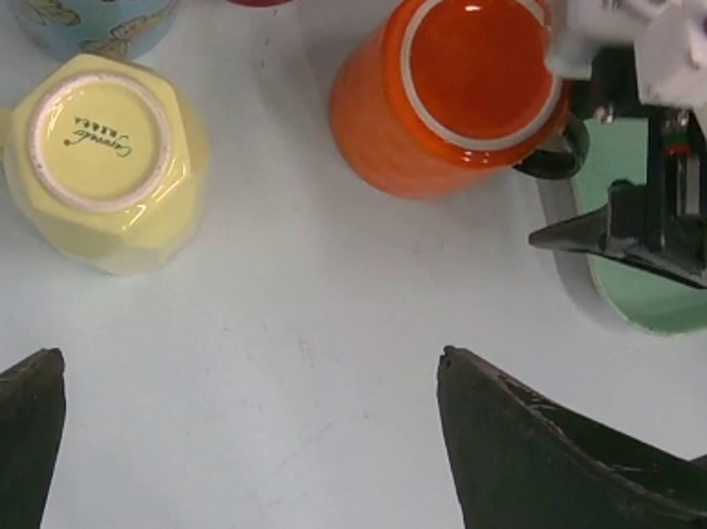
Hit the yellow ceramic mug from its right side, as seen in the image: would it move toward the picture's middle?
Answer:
no
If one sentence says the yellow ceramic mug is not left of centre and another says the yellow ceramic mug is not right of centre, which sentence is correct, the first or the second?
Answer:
the second
